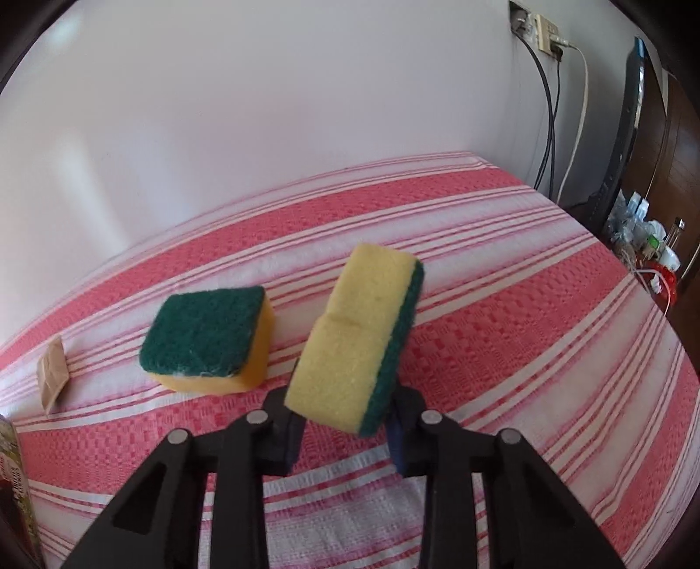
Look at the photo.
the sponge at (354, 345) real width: 27 mm
